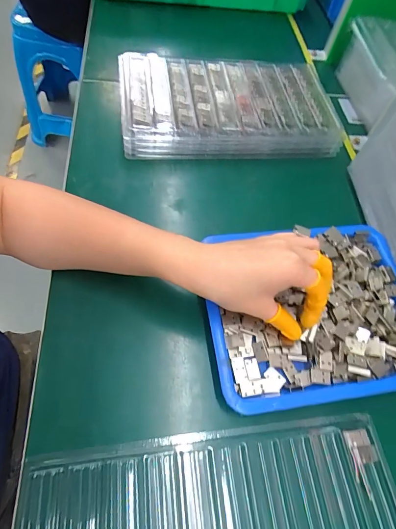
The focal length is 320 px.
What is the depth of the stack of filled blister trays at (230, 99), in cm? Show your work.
Opposite edges: (121, 105), (333, 106)
True span: about 30.1 cm
Apparent span = sqrt((333 - 121)^2 + (106 - 105)^2) = 212 px
Distance from the camera = focal length * true span / apparent span = 320 * 30.1 / 212 = 45.4 cm
